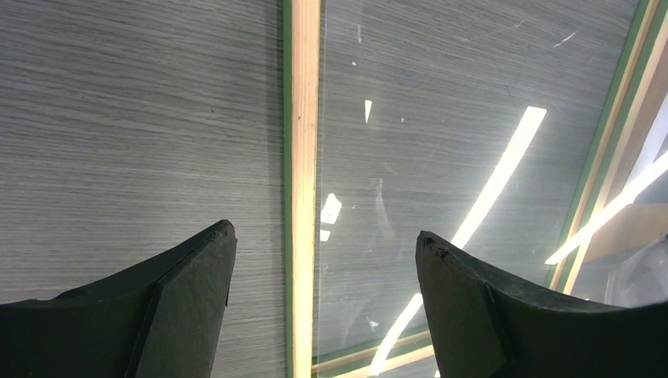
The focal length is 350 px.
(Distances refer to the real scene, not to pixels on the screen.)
Straight-line distance, point (399,142) to point (166,320): 20.8 centimetres.
From the viewpoint of this photo, point (378,338) is 33.2 centimetres away.
Measured from the camera, the farther of point (166,320) and point (602,161) is point (602,161).
